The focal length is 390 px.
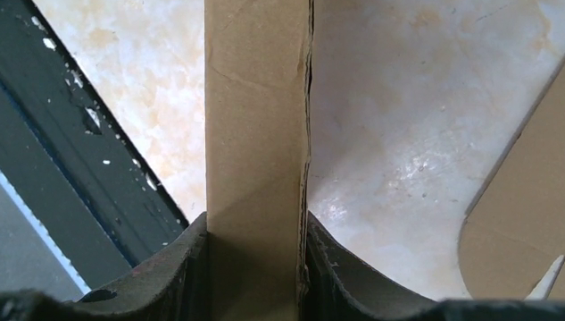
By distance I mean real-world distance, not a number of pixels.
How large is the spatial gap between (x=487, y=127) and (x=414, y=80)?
50 millimetres

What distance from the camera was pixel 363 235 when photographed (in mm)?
263

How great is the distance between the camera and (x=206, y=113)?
0.361 ft

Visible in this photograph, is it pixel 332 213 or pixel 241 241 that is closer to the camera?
pixel 241 241

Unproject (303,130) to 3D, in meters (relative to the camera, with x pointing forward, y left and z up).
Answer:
(0.109, -0.006, 0.009)

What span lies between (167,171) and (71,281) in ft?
0.486

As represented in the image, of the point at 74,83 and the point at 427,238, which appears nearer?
the point at 427,238

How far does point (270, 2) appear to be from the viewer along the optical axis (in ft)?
0.334

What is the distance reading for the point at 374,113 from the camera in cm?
23.9

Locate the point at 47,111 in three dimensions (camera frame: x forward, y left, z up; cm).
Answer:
(29.2, 18.3, 3.8)

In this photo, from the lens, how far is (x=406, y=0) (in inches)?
8.61

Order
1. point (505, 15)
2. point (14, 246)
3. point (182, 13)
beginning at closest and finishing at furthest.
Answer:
point (505, 15) < point (182, 13) < point (14, 246)

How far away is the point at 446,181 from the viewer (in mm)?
241

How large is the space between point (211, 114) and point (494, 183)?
19.2 centimetres

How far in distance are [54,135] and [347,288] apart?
296 millimetres

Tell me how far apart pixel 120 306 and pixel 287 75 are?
0.071m

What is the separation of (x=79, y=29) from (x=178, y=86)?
85 millimetres

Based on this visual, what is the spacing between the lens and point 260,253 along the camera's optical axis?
0.117 metres

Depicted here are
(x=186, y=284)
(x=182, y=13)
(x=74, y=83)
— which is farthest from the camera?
(x=74, y=83)

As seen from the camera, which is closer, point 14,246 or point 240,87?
point 240,87

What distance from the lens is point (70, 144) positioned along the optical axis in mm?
296

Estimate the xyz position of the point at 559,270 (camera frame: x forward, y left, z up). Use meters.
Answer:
(0.239, -0.169, -0.067)

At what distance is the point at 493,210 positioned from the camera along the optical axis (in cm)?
23.7
